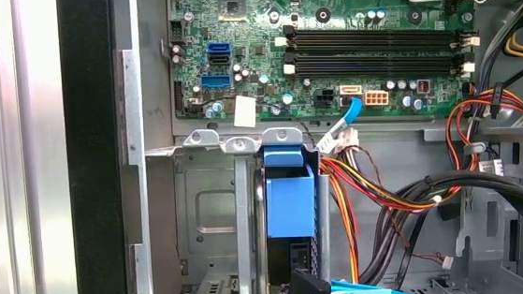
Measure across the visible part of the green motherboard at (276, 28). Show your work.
Actual span ≈ 24.4 cm
Edge pixels: (169, 28), (472, 28)
Span in pixels = 472 − 169 = 303 px
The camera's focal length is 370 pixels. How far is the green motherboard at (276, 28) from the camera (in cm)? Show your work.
Distance = focal length × actual span ÷ span in pixels = 370 × 24.4 ÷ 303 = 29.8 cm
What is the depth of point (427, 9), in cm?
30.0
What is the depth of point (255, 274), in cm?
17.2
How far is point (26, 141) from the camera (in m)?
0.304
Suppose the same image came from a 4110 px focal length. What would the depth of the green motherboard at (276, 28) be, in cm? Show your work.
Distance = focal length × actual span ÷ span in pixels = 4110 × 24.4 ÷ 303 = 331.0 cm
